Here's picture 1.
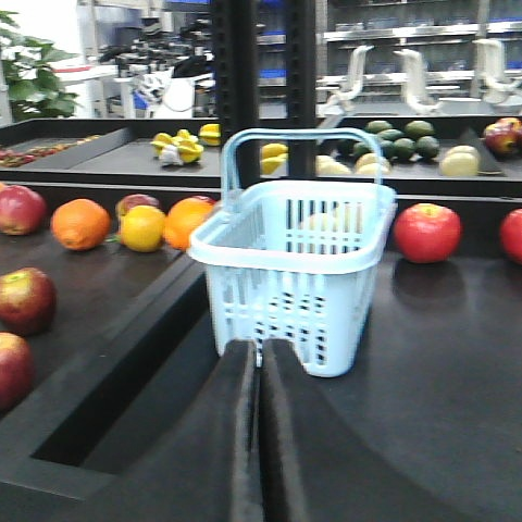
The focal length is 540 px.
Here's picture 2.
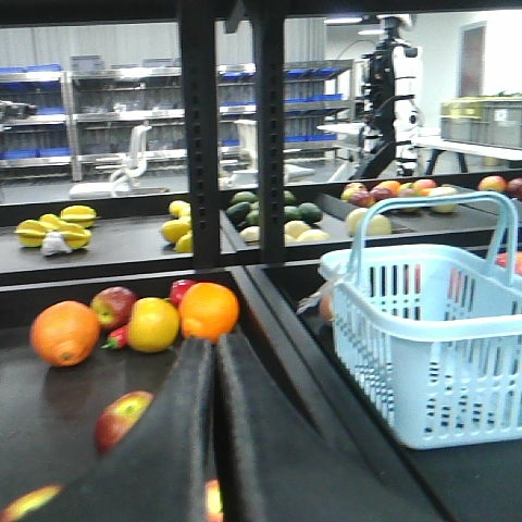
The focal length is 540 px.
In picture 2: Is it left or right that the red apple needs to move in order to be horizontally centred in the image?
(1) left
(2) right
2
